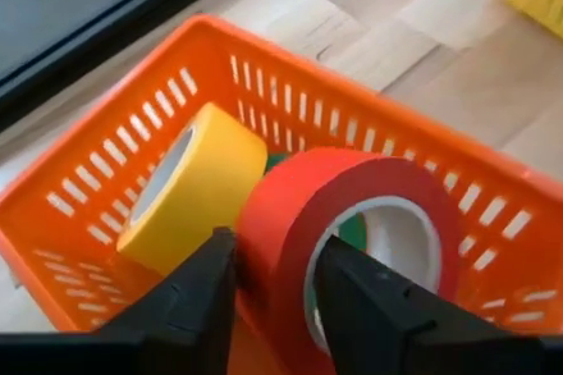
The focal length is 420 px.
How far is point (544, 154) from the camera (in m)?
0.17
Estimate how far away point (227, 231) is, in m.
0.11
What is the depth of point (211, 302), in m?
0.07
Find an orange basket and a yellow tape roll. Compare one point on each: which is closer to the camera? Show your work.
Orange basket: at (79, 218), depth ≈ 16.5 cm
Yellow tape roll: at (195, 184), depth ≈ 13.0 cm
Compare the depths: 13.0 < 16.5
Answer: yellow tape roll
